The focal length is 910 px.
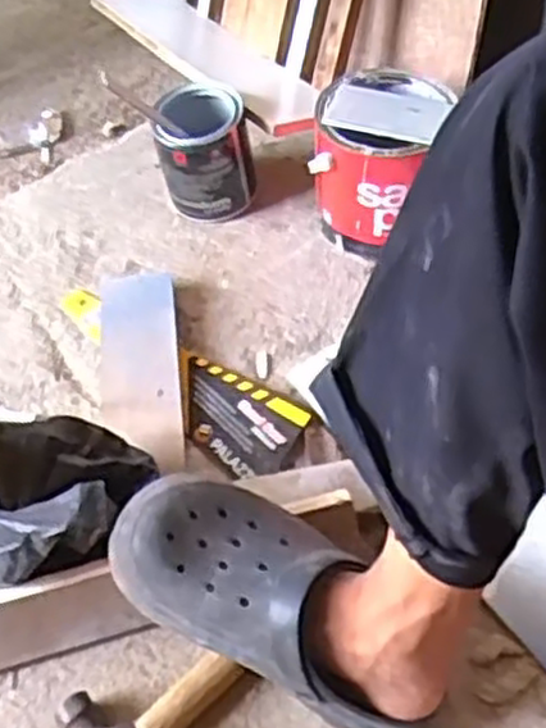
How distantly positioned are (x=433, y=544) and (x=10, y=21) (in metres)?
1.21

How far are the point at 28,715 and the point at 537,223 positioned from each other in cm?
57.3

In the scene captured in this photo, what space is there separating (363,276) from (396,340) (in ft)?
1.53

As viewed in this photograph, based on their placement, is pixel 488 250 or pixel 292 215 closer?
pixel 488 250

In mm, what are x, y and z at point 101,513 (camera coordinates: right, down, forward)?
(-131, 112, 710)

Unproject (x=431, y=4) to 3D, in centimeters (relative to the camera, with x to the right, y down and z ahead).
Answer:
(18.0, -40.7, 100.5)

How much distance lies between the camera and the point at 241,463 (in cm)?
87.7

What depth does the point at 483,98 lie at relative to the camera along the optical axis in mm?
458

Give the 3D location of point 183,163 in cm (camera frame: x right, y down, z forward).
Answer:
(-9.9, -22.4, 99.9)

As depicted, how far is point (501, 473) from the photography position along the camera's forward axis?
54.5cm

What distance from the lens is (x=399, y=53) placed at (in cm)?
108.5

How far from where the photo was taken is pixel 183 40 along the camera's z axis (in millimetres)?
1140

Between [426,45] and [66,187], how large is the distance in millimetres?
466

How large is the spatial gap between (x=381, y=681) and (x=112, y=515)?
0.757 feet

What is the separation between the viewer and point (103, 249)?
3.463ft

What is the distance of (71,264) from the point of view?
1042mm

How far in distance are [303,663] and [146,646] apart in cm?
16.3

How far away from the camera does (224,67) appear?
1.13 meters

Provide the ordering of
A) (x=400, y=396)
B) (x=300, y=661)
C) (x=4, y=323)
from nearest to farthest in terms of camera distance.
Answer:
(x=400, y=396), (x=300, y=661), (x=4, y=323)

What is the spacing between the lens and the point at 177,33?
1.15 m

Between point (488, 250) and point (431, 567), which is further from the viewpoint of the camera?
point (431, 567)

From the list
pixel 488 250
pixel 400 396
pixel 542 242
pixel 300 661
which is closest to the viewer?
pixel 542 242

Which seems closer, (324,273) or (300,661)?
(300,661)
